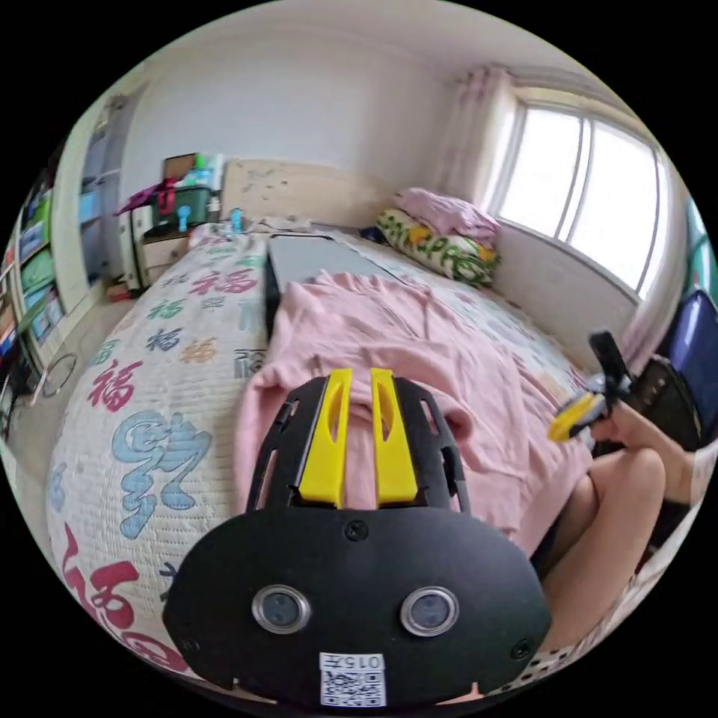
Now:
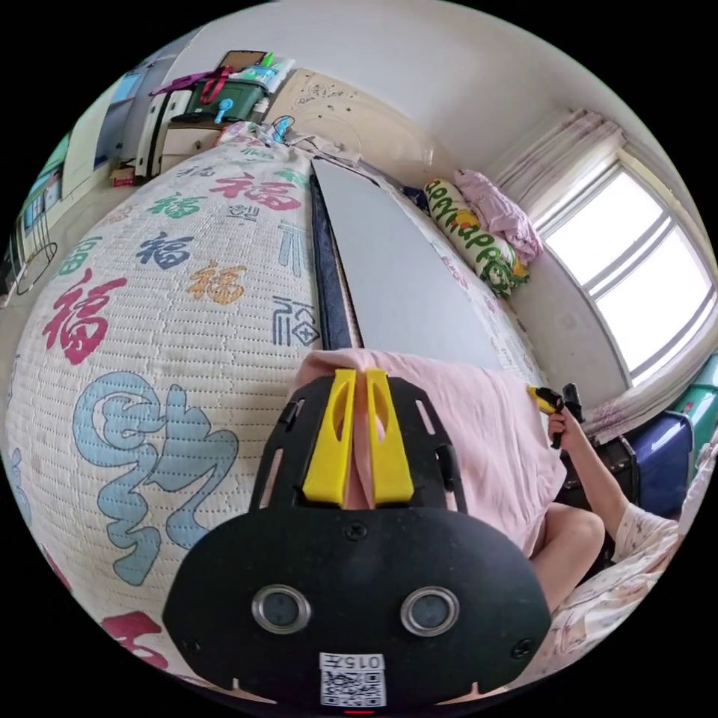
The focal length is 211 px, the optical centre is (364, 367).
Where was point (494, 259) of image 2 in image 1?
[457, 257]
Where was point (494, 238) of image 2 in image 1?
[448, 238]
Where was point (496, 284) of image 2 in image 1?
[472, 278]
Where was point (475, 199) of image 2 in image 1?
[418, 212]
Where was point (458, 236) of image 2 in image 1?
[418, 252]
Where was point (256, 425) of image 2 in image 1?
[224, 427]
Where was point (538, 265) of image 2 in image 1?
[503, 241]
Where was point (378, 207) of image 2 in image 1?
[328, 259]
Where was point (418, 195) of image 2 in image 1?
[373, 232]
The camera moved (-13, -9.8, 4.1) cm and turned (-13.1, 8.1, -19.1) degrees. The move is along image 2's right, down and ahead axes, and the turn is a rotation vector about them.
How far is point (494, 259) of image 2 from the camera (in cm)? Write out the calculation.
Same point in image 1: (457, 257)
Lens distortion: too large to triangulate
Depth ≈ 110.9 cm
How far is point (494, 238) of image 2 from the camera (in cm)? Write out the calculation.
Same point in image 1: (448, 238)
Lens distortion: too large to triangulate
Depth ≈ 106.2 cm
